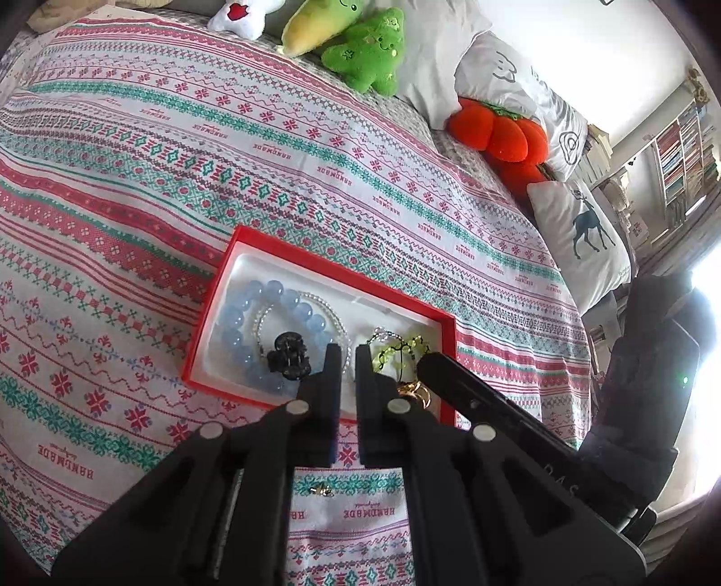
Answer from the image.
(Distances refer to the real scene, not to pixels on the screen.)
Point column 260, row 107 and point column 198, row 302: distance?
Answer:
224 mm.
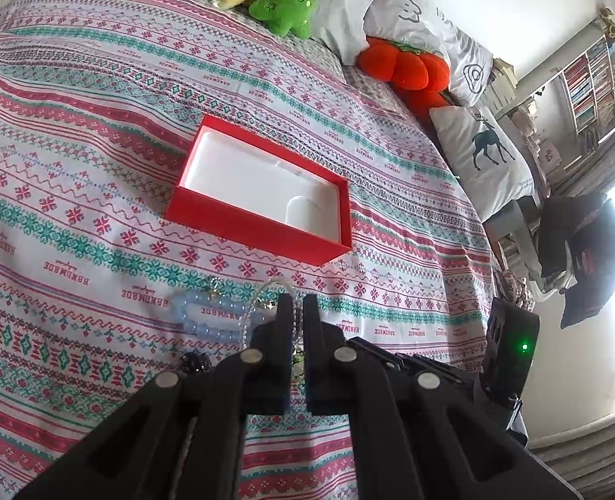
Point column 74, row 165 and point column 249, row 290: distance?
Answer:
199 mm.
